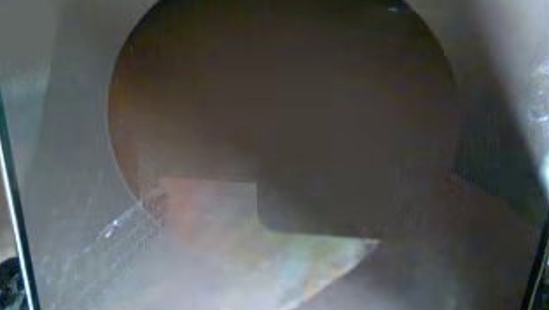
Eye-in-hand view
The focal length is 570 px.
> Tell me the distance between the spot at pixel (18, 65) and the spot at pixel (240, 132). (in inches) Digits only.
1.2
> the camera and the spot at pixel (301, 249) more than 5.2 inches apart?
no
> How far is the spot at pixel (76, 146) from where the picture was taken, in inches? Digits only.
3.0
